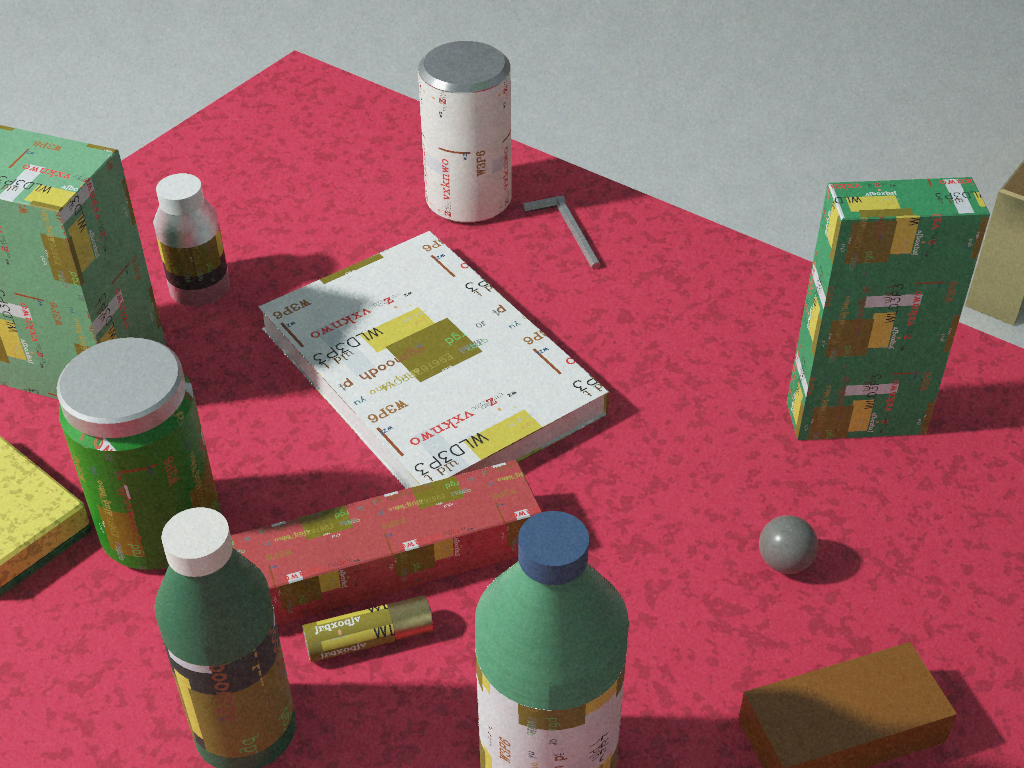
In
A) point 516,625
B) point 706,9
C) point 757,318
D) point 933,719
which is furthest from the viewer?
point 706,9

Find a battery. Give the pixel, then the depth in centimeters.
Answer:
[368, 628], 76.7 centimeters

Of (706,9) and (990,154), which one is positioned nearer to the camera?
(990,154)

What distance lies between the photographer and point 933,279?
0.802 meters

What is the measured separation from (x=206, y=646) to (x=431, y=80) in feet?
1.569

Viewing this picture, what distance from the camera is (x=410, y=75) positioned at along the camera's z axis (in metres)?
2.649

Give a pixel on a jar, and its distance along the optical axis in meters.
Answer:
(134, 444), 0.744 meters

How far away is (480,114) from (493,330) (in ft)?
0.531

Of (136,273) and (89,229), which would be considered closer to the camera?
(89,229)

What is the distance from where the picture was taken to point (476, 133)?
3.265 feet

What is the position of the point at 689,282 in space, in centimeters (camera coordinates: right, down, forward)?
(12.8, -7.3, 100.5)

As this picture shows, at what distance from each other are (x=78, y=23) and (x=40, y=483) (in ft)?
7.184

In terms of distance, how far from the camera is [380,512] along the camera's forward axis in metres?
0.806

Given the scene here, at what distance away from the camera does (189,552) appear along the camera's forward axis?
24.53 inches

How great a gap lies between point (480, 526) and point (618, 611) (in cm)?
18.8

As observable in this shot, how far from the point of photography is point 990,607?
0.798 meters

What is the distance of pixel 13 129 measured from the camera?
85.4 cm

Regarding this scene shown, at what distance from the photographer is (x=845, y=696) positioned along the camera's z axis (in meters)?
0.725

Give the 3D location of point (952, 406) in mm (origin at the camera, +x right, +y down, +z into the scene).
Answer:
(289, 15, 914)
